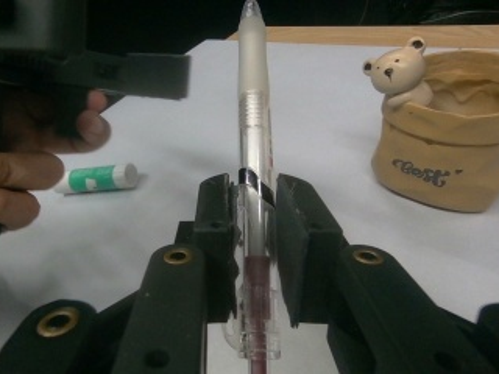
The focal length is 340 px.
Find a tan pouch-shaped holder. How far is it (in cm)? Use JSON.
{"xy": [452, 144], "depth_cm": 18.3}
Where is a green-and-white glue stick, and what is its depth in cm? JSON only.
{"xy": [116, 176], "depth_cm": 33.7}
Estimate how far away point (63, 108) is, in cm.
19.2
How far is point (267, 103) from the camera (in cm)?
10.0
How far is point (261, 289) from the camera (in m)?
0.079
